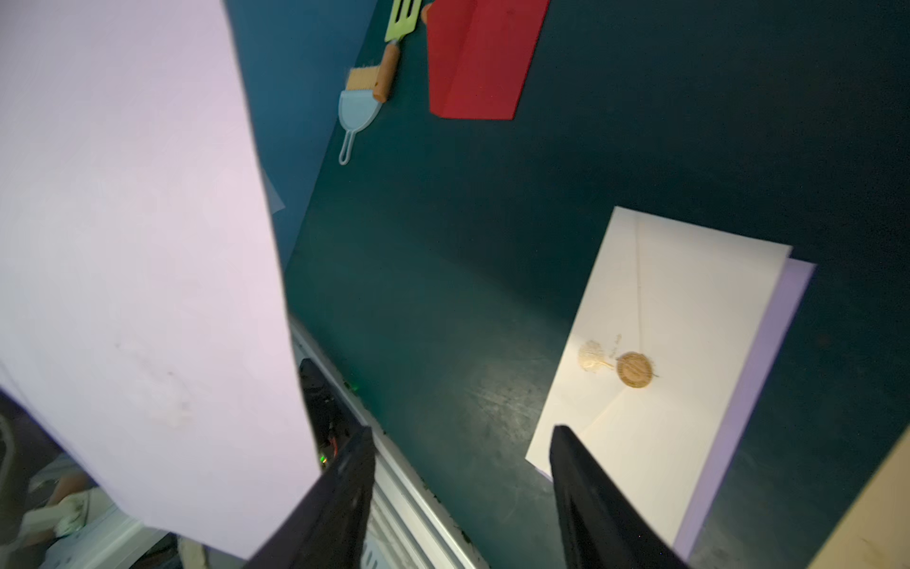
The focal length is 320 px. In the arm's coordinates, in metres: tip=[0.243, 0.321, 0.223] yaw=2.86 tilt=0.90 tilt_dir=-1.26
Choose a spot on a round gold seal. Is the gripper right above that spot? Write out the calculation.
Round gold seal: pixel (633, 366)
Where the gripper would land: (604, 386)
Gap right in the picture ≈ 0.024 m
Gap up in the picture ≈ 0.015 m
Picture right, in the arm's axes = (cos(yaw), sin(yaw)) = (cos(2.86), sin(2.86)) = (-0.961, 0.278)
Picture up, in the arm's axes = (-sin(yaw), cos(yaw)) = (-0.278, -0.961)
Move = gap right · picture right + gap up · picture up = 0.024 · (-0.961, 0.278) + 0.015 · (-0.278, -0.961) = (-0.027, -0.008) m
Goal = tip + move = (0.243, 0.321) + (-0.027, -0.008) = (0.216, 0.313) m
Distance to move = √((-0.027)² + (-0.008)²) = 0.028 m
Lined up (within 0.02 m)? 0.028 ≥ 0.02, so no
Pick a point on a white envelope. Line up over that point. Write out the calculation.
White envelope: pixel (680, 285)
Where the gripper would land: (604, 386)
Gap right in the picture ≈ 0.062 m
Gap up in the picture ≈ 0.071 m
Picture right, in the arm's axes = (cos(yaw), sin(yaw)) = (cos(2.86), sin(2.86)) = (-0.961, 0.278)
Picture up, in the arm's axes = (-sin(yaw), cos(yaw)) = (-0.278, -0.961)
Move = gap right · picture right + gap up · picture up = 0.062 · (-0.961, 0.278) + 0.071 · (-0.278, -0.961) = (-0.079, -0.051) m
Goal = tip + move = (0.243, 0.321) + (-0.079, -0.051) = (0.164, 0.270) m
Distance to move = √((-0.079)² + (-0.051)²) = 0.094 m
Already lined up (within 0.02 m)? 0.094 ≥ 0.02, so no
